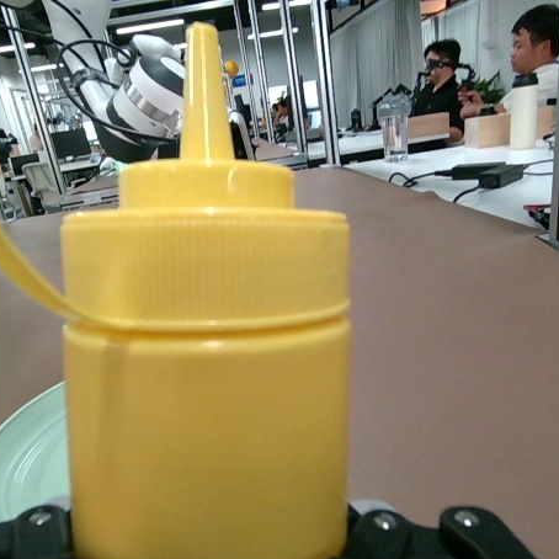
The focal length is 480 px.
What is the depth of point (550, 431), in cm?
28.0
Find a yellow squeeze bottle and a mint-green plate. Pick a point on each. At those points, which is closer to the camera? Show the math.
Yellow squeeze bottle: pixel (209, 406), depth ≈ 7.9 cm
Mint-green plate: pixel (20, 467), depth ≈ 30.4 cm
Depths: 7.9 < 30.4
Closer to the camera: yellow squeeze bottle
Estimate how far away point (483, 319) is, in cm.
42.5
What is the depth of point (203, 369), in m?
0.078
